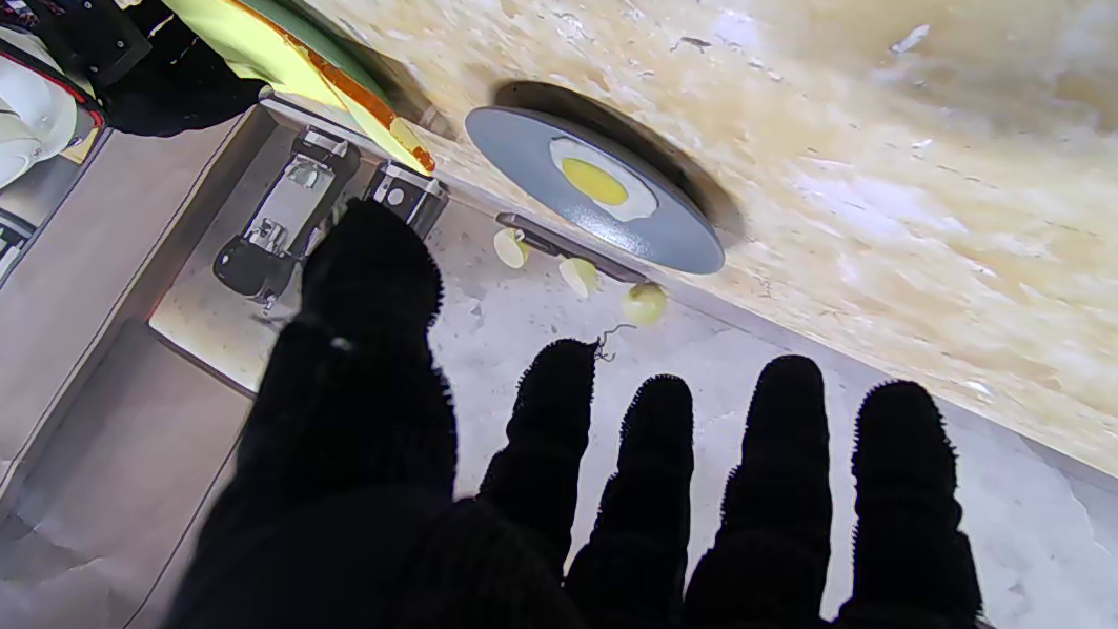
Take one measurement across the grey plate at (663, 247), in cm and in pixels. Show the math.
True size ≈ 16.8 cm
Edges: (468, 114), (724, 254)
Size in the image = √((724 − 468)² + (254 − 114)²) = 292 px
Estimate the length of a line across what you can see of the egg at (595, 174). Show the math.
True size ≈ 7.8 cm
Edges: (551, 142), (649, 215)
Size in the image = √((649 − 551)² + (215 − 142)²) = 122 px
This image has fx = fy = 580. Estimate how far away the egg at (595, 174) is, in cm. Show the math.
Depth = focal length × true size ÷ size in the image = 580 × 7.8 ÷ 122 = 37.1 cm
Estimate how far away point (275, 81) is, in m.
0.492
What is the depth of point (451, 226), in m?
0.656
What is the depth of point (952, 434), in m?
0.495
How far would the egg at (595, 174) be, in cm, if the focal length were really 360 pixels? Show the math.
Depth = focal length × true size ÷ size in the image = 360 × 7.8 ÷ 122 = 23.0 cm
